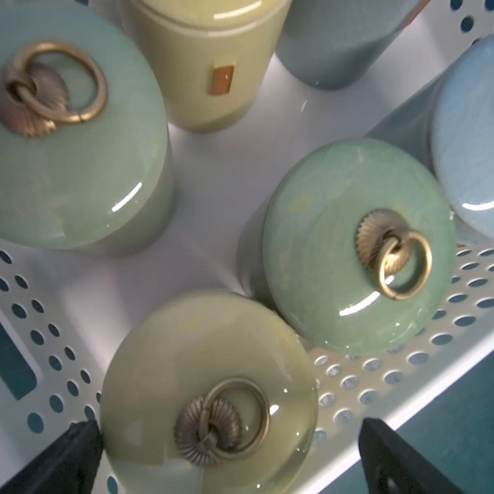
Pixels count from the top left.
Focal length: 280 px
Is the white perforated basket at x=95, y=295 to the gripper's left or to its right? Left
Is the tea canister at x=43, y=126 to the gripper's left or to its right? Left
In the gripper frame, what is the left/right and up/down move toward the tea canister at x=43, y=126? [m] Left by 0.056m, then up by 0.086m
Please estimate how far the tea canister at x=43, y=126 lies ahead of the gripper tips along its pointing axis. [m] 0.029m
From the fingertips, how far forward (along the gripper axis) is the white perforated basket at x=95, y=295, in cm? 8.4cm
